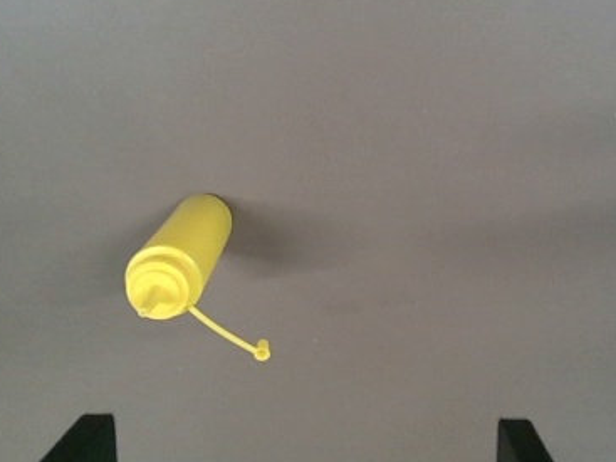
**How far does the hand need to go straight ahead to be even with the yellow squeeze bottle @ 167,278, in inches?**
~9.2 inches

**Should you shift left or right to be lined up with the yellow squeeze bottle @ 167,278?**
left

